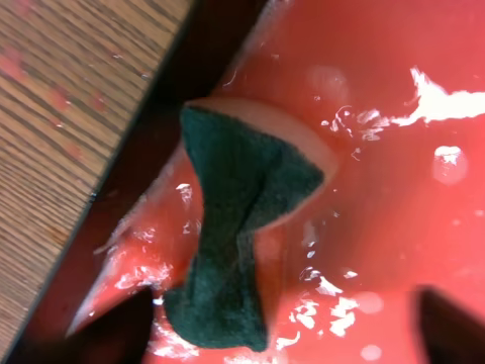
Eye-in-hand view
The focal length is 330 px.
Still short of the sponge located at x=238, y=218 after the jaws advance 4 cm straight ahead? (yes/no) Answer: No.
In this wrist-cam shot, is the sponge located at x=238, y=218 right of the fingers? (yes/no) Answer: No.
